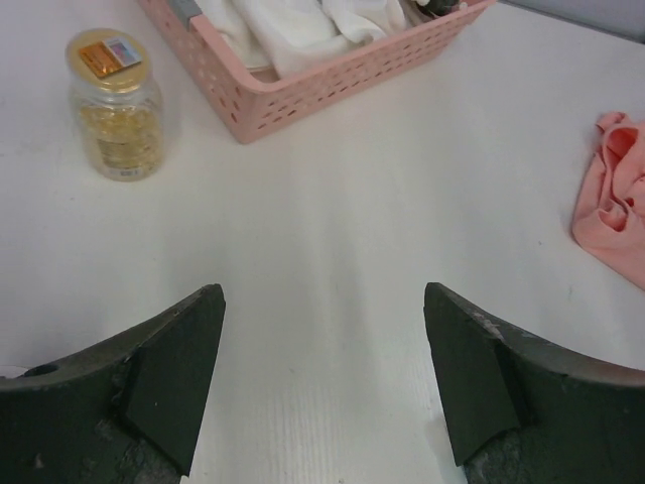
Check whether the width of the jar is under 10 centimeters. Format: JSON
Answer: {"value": true}
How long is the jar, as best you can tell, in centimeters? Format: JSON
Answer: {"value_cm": 9.7}
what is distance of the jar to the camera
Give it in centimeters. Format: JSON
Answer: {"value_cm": 20.1}
